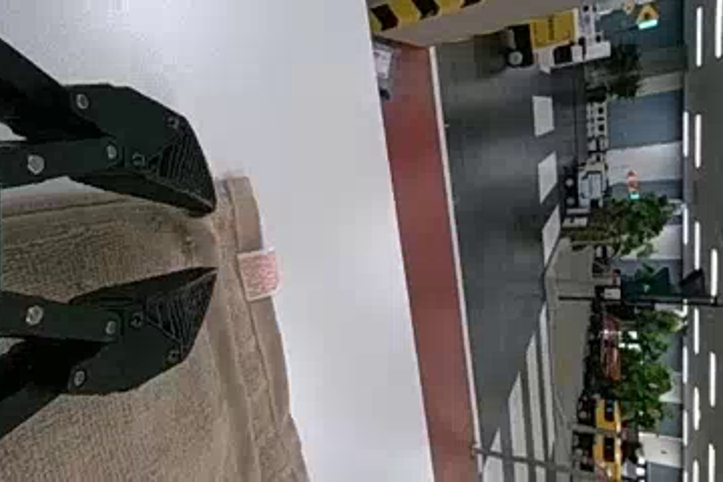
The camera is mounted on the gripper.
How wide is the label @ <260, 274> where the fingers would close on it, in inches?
about 0.8 in

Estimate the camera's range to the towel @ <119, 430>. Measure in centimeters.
about 18.3 cm

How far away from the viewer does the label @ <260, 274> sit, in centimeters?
about 24.4 cm

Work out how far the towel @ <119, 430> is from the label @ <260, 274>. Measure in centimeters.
about 9.8 cm

